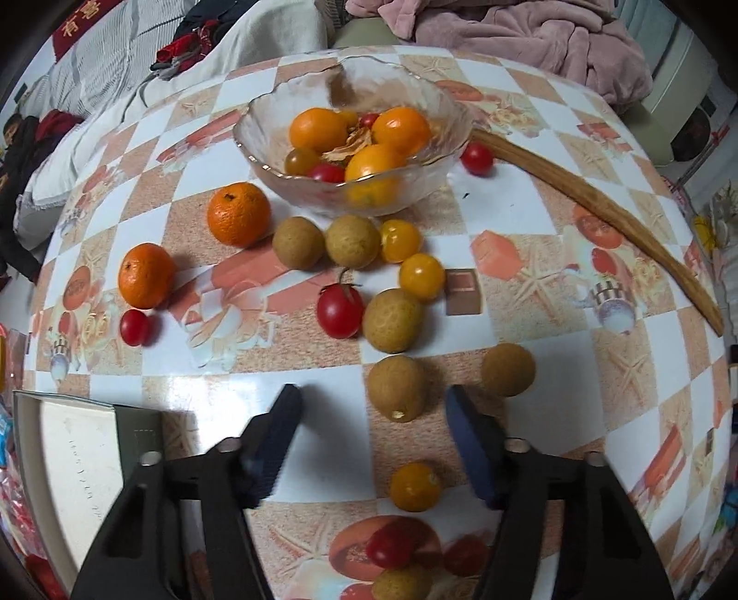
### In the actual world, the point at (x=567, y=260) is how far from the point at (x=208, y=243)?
Roughly 22.3 centimeters

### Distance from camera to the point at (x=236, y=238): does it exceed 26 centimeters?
No

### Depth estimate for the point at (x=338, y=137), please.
Roughly 14.5 centimeters

